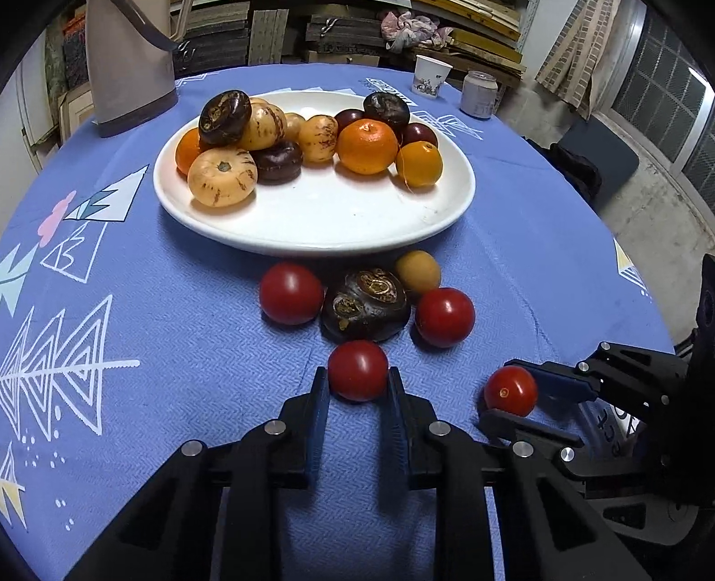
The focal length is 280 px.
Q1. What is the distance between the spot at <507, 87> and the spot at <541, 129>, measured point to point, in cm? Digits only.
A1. 37

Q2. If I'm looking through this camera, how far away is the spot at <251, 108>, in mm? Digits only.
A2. 143

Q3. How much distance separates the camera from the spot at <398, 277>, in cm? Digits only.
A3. 15

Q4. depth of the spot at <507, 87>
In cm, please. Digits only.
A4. 123

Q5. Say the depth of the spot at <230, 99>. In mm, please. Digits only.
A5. 133

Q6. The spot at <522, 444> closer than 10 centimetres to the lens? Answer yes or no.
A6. yes

